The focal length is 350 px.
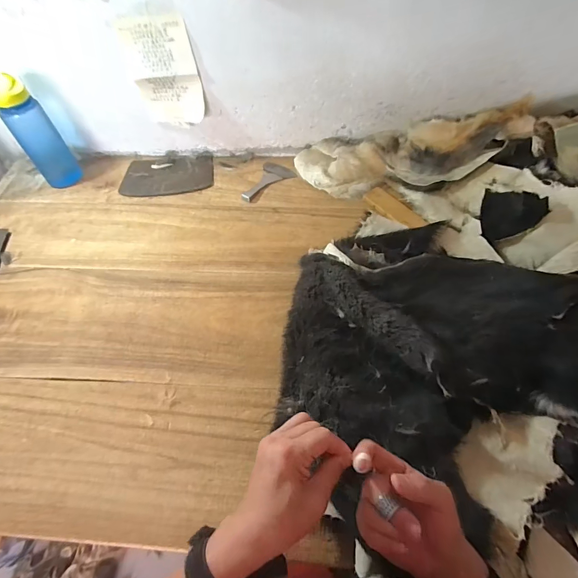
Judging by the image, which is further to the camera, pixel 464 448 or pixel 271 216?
pixel 271 216

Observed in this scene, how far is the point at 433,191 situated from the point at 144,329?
60.5 cm

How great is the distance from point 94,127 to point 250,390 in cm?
74.1

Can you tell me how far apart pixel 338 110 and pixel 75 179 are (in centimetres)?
63.2

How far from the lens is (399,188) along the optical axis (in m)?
0.745

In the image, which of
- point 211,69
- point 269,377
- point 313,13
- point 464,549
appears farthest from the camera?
point 211,69

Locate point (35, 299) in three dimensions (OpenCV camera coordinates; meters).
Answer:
(-0.475, 0.021, 0.659)

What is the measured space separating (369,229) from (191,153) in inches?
19.76

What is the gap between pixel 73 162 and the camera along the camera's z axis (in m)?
0.833

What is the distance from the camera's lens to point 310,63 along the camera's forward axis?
67.9 centimetres

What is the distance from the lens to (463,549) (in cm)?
32.8

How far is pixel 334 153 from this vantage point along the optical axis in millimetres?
781

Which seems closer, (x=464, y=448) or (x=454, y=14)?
(x=464, y=448)

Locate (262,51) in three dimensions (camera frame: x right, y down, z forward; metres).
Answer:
(-0.050, -0.446, 0.663)

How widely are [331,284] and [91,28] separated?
65.9 cm

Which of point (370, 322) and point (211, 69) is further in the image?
point (211, 69)

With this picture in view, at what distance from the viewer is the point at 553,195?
56.7 centimetres

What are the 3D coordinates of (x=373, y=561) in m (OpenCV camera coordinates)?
(0.092, 0.299, 0.386)

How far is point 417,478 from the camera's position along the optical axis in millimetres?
310

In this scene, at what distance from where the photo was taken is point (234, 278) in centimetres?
66.5

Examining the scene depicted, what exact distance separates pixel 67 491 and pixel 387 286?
512 millimetres

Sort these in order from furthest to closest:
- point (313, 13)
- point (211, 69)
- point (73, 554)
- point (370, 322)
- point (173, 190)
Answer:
point (73, 554) > point (173, 190) > point (211, 69) > point (313, 13) > point (370, 322)

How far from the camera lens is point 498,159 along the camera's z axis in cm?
67.3
